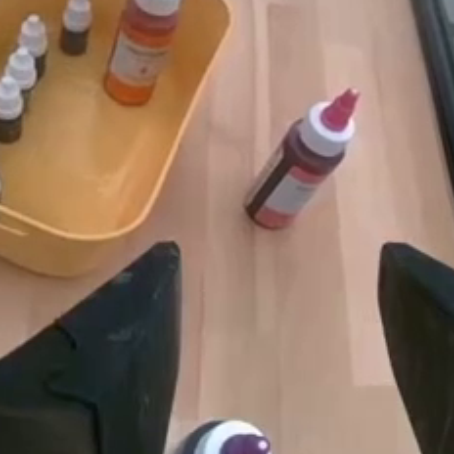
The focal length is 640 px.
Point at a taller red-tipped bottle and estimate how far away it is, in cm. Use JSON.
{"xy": [308, 157], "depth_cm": 35.7}
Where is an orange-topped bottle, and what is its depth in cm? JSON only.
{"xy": [151, 14], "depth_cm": 36.9}
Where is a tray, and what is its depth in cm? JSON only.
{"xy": [85, 167], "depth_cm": 39.2}
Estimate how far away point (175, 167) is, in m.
0.420
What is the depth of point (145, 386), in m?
0.081
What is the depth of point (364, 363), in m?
0.384
